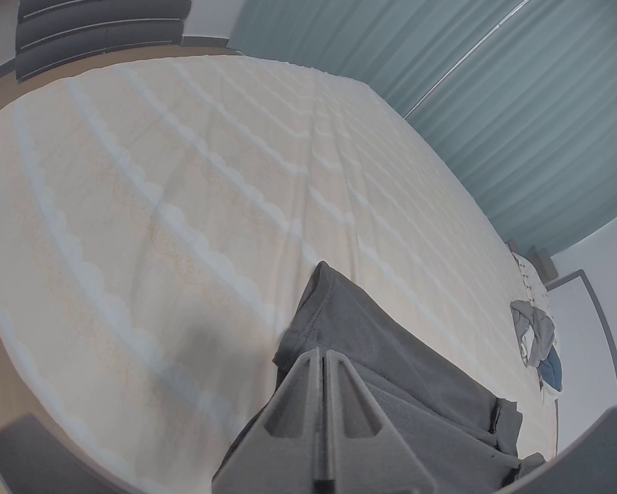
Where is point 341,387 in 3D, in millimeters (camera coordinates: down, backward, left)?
(48, -63, -11)

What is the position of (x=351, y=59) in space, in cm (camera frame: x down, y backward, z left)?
(-127.7, -112.0, -27.3)

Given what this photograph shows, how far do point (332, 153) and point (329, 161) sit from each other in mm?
31

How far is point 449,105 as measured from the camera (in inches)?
38.93

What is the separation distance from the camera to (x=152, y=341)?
0.354 ft

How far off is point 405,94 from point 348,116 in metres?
1.03

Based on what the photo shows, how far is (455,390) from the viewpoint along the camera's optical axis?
20.1 cm

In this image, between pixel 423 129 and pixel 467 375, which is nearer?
pixel 467 375

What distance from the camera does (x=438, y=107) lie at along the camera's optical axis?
103.2cm

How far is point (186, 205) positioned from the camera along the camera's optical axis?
6.45 inches

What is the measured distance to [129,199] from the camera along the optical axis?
137 mm

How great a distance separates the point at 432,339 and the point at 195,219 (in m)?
0.31

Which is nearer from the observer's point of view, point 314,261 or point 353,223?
point 314,261

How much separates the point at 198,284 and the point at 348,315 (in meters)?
0.12

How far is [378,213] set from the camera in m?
0.31

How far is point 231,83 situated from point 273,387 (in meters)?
0.42

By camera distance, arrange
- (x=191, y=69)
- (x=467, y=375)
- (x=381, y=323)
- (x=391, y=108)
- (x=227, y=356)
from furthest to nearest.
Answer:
(x=391, y=108) > (x=191, y=69) > (x=467, y=375) > (x=381, y=323) > (x=227, y=356)

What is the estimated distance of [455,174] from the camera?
1.20 metres

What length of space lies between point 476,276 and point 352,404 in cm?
56.8

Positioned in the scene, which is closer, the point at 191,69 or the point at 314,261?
the point at 314,261

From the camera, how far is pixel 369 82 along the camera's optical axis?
1.16 m

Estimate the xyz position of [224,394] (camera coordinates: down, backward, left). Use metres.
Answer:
(0.094, -0.114, 0.055)

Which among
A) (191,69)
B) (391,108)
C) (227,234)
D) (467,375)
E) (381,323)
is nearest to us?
(227,234)
